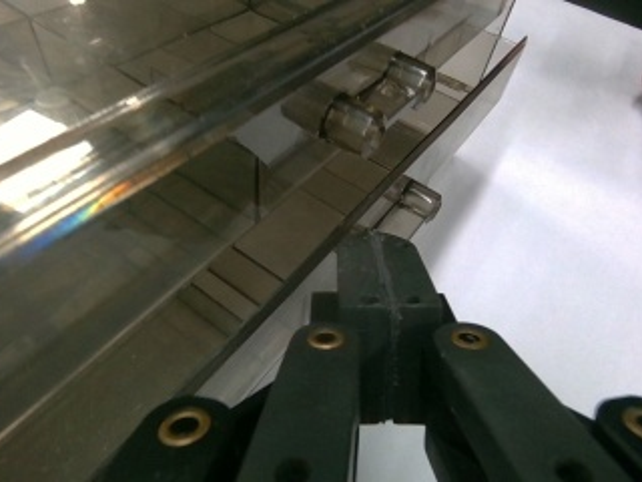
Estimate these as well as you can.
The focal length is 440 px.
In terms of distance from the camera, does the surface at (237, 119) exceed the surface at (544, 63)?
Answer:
no
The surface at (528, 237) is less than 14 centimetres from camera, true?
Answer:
no
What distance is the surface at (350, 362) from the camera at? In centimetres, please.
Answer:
about 7 centimetres
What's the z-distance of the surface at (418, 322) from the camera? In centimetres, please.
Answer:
about 8 centimetres
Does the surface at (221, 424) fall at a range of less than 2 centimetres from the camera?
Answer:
no
